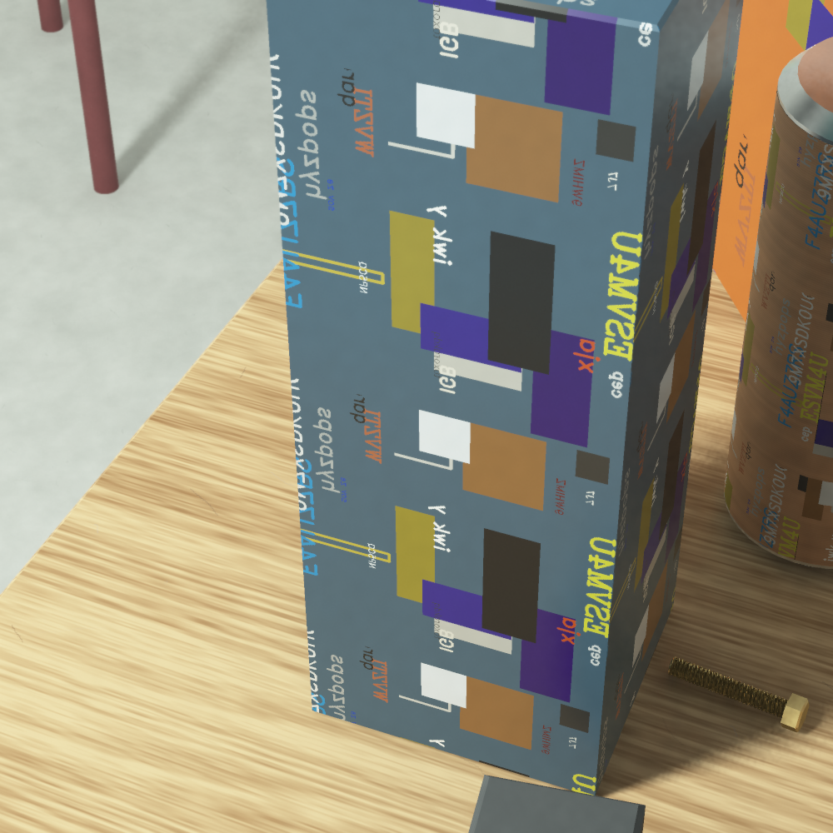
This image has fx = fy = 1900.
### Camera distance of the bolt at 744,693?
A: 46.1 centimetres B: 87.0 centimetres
A

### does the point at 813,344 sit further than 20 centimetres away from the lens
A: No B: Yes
B

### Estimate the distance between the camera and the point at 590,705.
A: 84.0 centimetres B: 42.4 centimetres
B

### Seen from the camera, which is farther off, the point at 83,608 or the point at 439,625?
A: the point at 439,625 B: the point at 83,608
B

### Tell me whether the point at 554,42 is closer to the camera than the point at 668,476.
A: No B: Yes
B

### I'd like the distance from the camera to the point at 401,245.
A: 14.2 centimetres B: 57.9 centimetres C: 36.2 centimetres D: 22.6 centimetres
C

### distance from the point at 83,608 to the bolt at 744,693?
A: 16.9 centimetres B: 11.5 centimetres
A

